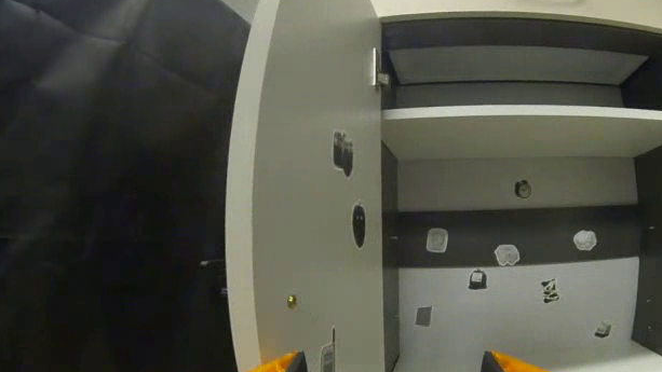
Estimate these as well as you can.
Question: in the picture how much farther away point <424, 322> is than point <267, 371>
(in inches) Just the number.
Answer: 20.9

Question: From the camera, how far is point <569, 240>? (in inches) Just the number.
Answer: 22.8

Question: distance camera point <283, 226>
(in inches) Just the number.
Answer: 7.5

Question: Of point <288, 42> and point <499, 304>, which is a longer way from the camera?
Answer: point <499, 304>

